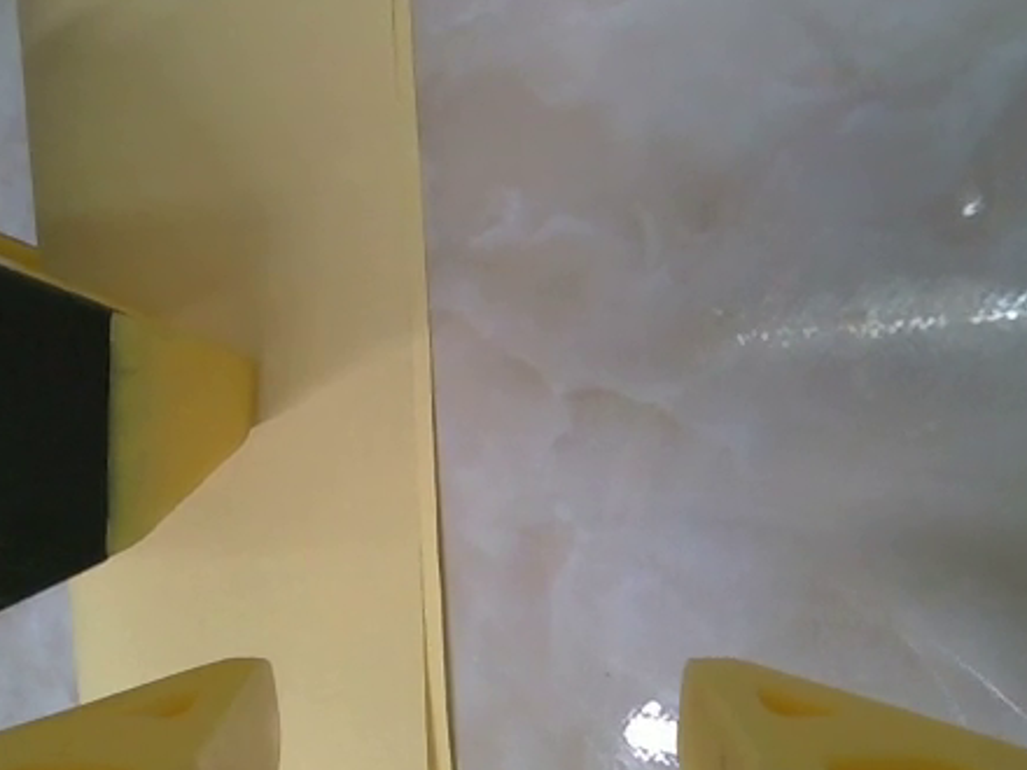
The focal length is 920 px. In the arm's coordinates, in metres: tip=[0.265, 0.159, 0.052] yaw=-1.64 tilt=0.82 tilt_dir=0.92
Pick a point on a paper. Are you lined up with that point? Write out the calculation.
Paper: at (218, 19)
Where the gripper would land if lowered straight down: (692, 603)
Error right in the picture ≈ -0.093 m
Error up in the picture ≈ 0.097 m
Picture right, in the arm's axes = (cos(yaw), sin(yaw)) = (cos(-1.64), sin(-1.64)) = (-0.069, -0.998)
Picture up, in the arm's axes = (-sin(yaw), cos(yaw)) = (0.998, -0.069)
Move = error right × picture right + error up × picture up = -0.093 × (-0.069, -0.998) + 0.097 × (0.998, -0.069) = (0.103, 0.086) m
New position = tip + move = (0.265, 0.159) + (0.103, 0.086) = (0.368, 0.245) m
Length of the move = √(0.103² + 0.086²) = 0.134 m
Lined up (within 0.02 m)? 0.134 ≥ 0.02, so no
